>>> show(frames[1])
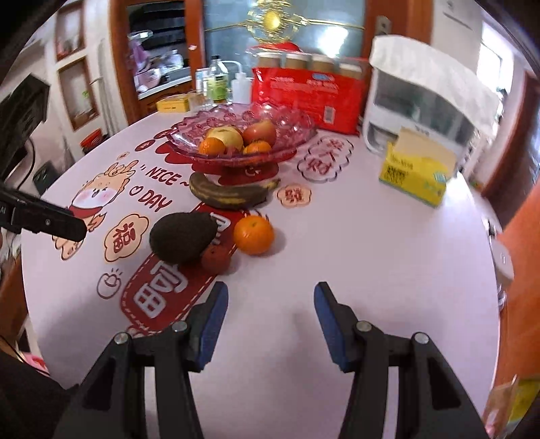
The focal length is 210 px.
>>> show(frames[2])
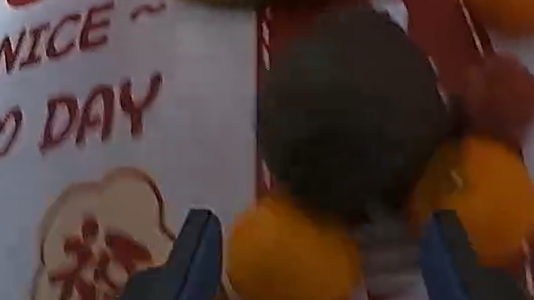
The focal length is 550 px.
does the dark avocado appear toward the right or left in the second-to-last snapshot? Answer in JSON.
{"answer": "left"}
